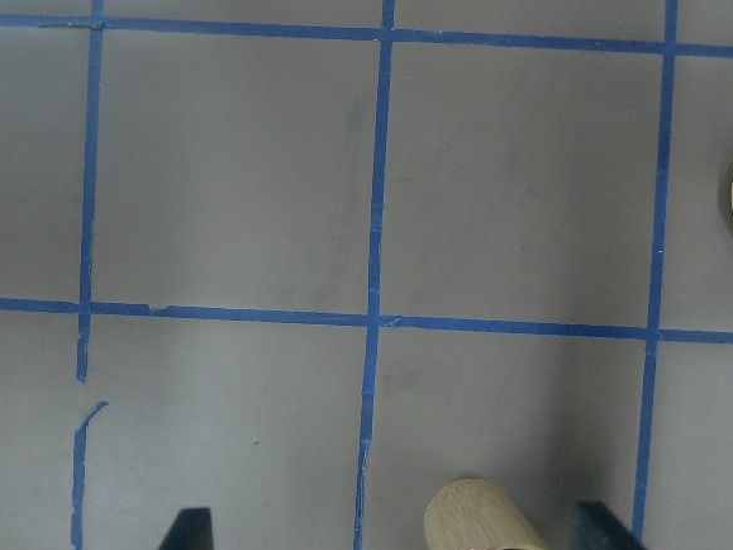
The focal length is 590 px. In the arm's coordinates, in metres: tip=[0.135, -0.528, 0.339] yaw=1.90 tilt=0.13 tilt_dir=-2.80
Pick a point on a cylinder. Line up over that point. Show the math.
Cylinder: pixel (470, 518)
Spot straight below the gripper: (361, 381)
Error right in the image: about 0.075 m
Error up in the image: about -0.093 m
Image right, in the arm's axes = (cos(yaw), sin(yaw)) = (cos(1.90), sin(1.90)) = (-0.323, 0.946)
Image up, in the arm's axes = (-sin(yaw), cos(yaw)) = (-0.946, -0.323)
Move = error right * image right + error up * image up = 0.075 * (-0.323, 0.946) + (-0.093) * (-0.946, -0.323) = (0.064, 0.101) m
New position = tip + move = (0.135, -0.528) + (0.064, 0.101) = (0.199, -0.427) m
Length of the move = sqrt(0.064^2 + 0.101^2) = 0.120 m
Lined up before the move (within 0.02 m)? 0.120 >= 0.02, so no
